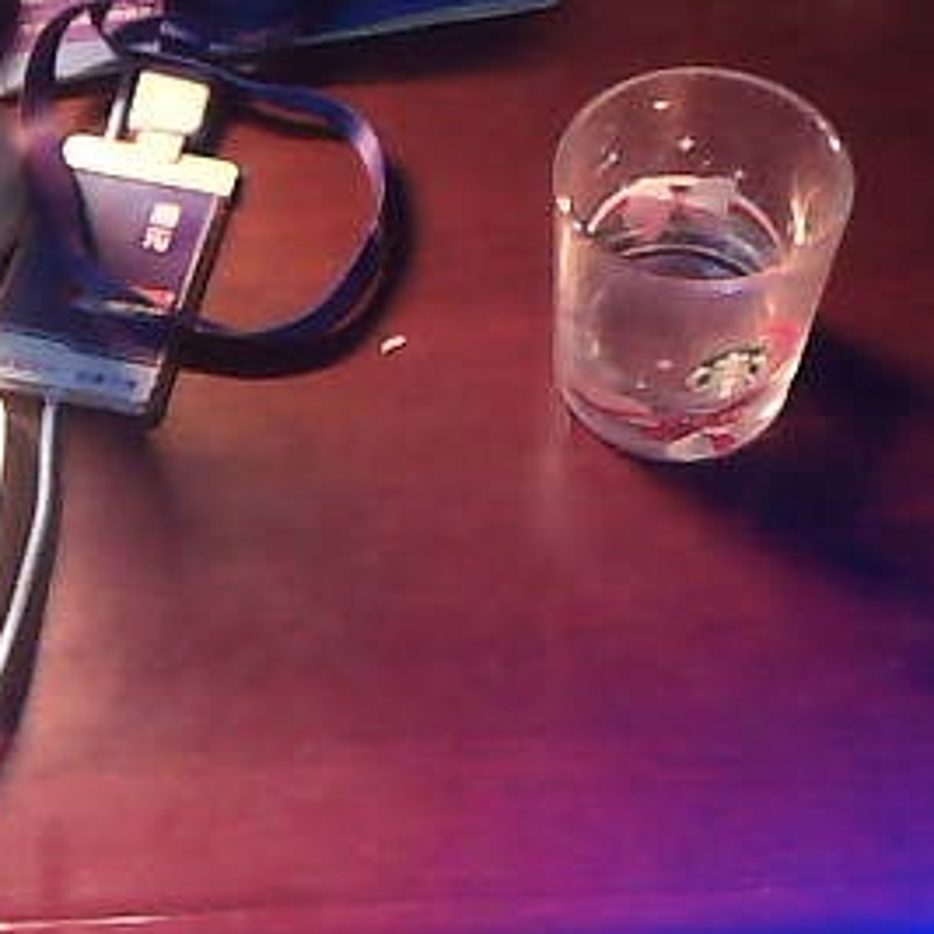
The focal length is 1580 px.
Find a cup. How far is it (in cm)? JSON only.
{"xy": [704, 187], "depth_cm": 45.7}
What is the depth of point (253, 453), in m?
0.48
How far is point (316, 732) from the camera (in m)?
0.43
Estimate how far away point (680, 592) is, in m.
0.45
